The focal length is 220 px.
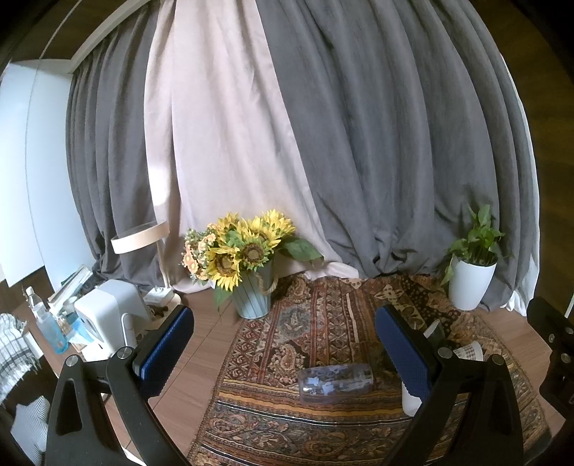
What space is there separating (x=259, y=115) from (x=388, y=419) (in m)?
0.708

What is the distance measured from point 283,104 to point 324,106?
0.155 m

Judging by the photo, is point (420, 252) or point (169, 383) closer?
point (169, 383)

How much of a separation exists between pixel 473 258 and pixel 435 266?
0.166 meters

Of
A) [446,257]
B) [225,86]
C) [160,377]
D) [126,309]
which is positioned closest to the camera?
[160,377]

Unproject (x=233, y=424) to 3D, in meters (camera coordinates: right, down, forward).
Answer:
(-0.089, 0.317, 0.281)

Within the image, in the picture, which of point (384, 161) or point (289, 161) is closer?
point (384, 161)

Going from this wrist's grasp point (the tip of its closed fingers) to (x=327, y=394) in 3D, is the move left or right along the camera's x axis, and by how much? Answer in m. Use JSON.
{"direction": "right", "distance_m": 0.070}

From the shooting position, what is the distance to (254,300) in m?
0.553

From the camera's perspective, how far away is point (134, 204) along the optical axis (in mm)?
659

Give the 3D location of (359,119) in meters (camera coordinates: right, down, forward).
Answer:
(0.180, -0.298, 0.447)

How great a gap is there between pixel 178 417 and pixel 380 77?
88.4cm

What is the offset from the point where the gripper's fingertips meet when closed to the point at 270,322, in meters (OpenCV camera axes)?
(-0.036, 0.174, 0.427)

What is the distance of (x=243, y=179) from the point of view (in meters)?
0.587

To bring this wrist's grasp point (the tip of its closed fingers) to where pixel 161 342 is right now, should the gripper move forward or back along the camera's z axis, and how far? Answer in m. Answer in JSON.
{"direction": "back", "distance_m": 0.058}

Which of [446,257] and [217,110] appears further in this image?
[446,257]

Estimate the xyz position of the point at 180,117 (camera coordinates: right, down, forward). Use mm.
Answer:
(-308, -375, 526)

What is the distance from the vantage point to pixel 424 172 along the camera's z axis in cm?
42.7

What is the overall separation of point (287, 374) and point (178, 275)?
22.45 inches

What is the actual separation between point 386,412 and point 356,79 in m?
0.694

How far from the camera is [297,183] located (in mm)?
607

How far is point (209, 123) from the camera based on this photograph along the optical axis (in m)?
0.528

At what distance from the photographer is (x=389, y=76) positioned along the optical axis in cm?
39.3

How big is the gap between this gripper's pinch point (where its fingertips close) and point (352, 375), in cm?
27.7

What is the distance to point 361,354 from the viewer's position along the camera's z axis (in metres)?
0.412

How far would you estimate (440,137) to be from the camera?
17.05 inches

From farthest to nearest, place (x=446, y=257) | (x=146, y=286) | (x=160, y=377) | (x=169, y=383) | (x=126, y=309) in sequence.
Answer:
1. (x=146, y=286)
2. (x=446, y=257)
3. (x=126, y=309)
4. (x=169, y=383)
5. (x=160, y=377)
